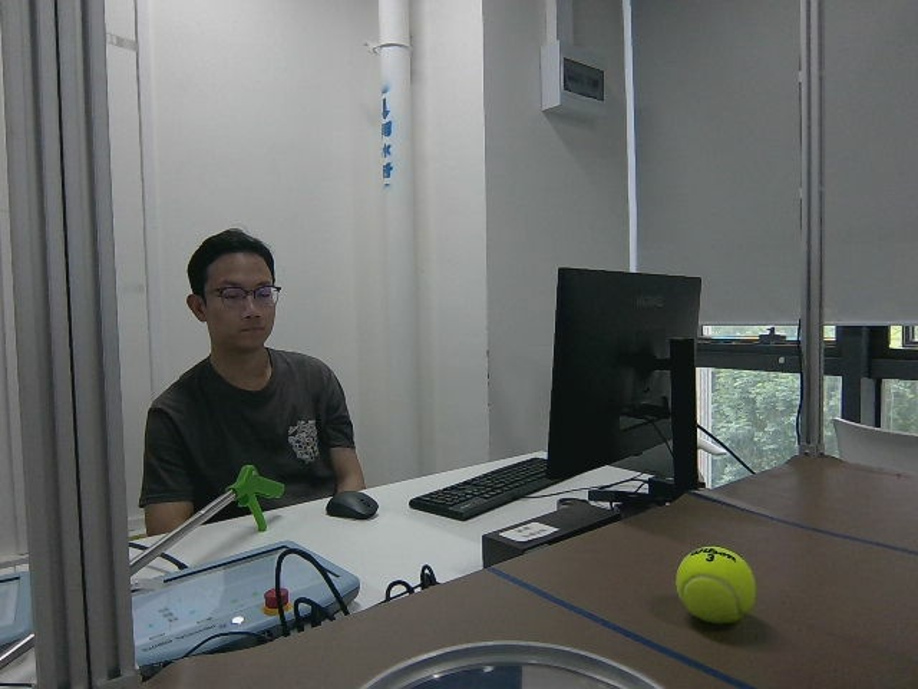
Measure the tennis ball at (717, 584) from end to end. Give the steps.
Real size ~ 6.8 cm
Opposite edges: (676, 584), (755, 584)
Size in pixels = 755 - 676 = 79 px
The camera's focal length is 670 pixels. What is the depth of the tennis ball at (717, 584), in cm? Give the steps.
Distance from the camera = focal length * real size / size in pixels = 670 * 6.8 / 79 = 57.7 cm
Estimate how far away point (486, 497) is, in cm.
129.3
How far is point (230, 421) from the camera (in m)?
1.461
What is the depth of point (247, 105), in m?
2.454
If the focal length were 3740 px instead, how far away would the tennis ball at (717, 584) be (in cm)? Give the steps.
Distance from the camera = focal length * real size / size in pixels = 3740 * 6.8 / 79 = 321.9 cm
